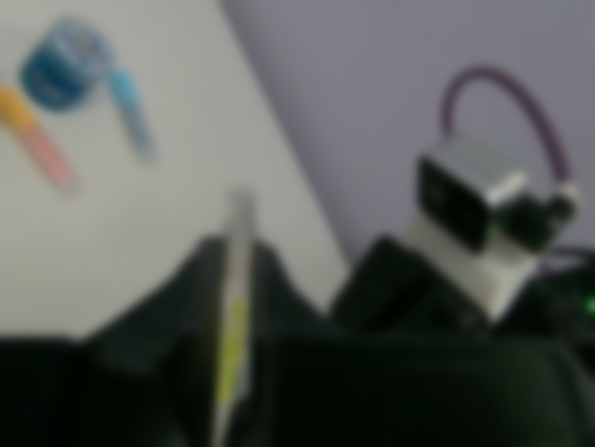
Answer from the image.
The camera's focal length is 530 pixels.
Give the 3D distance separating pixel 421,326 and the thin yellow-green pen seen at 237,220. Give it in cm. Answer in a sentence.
It comes to 12.1 cm.
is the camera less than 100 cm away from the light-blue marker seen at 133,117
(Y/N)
Y
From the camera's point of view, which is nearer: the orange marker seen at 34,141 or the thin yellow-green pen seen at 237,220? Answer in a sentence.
The thin yellow-green pen is nearer.
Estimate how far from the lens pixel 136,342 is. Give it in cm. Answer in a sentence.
It's about 7.6 cm away.
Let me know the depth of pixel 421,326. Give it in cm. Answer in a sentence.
I'd estimate 23.0 cm.
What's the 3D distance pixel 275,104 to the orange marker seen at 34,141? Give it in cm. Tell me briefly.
Somewhere around 45.9 cm.
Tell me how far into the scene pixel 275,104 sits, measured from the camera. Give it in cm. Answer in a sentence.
Its depth is about 85.3 cm.
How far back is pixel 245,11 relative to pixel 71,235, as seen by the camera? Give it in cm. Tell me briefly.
37.0 cm behind.
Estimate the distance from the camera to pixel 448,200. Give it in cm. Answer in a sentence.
Pixel 448,200 sits about 23.7 cm away.
